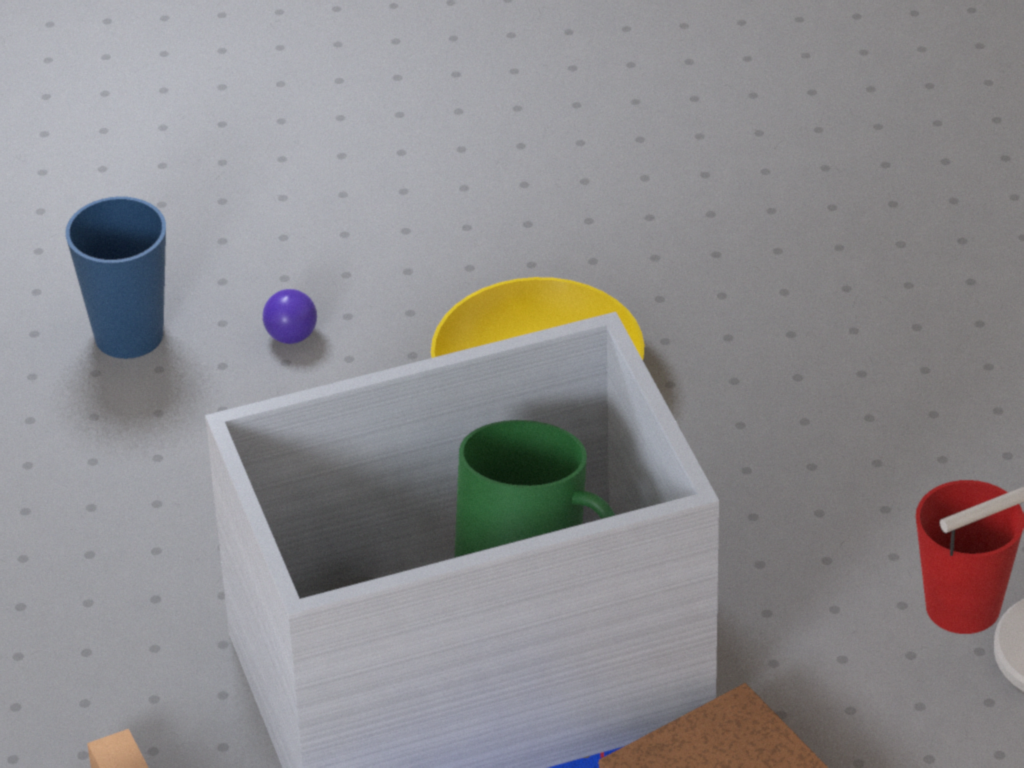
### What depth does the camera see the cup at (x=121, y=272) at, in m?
2.98

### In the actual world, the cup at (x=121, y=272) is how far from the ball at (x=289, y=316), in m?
0.14

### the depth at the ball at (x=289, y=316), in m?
3.03

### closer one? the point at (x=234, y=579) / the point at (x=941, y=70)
point at (x=234, y=579)

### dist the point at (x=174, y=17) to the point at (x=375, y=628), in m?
0.94

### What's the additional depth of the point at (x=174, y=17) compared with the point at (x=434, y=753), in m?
0.68

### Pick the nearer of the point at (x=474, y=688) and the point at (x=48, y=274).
point at (x=474, y=688)

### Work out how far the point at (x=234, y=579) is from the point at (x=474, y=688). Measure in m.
0.20

